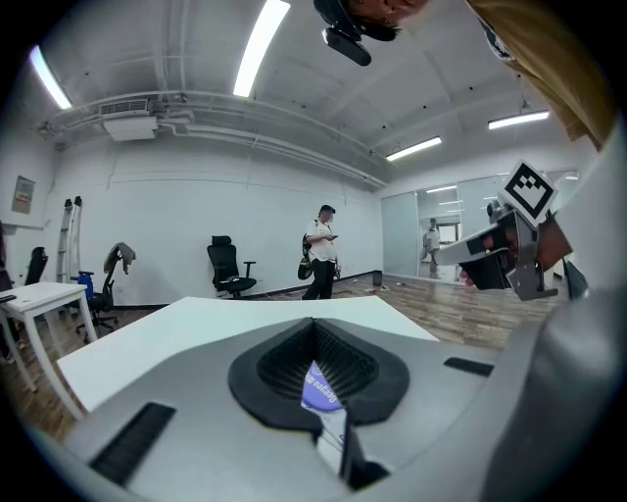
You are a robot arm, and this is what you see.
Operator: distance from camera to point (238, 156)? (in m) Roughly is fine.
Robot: 2.21 metres or so.
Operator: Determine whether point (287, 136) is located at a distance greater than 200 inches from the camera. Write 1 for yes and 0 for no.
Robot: 0
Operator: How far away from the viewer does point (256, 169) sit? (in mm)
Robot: It's roughly 2406 millimetres from the lens.
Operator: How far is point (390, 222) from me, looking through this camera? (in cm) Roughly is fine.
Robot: Looks like 401 centimetres.
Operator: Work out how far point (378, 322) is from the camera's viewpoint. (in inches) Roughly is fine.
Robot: It's 16 inches away.
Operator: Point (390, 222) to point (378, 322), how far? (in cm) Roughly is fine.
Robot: It's about 430 centimetres.
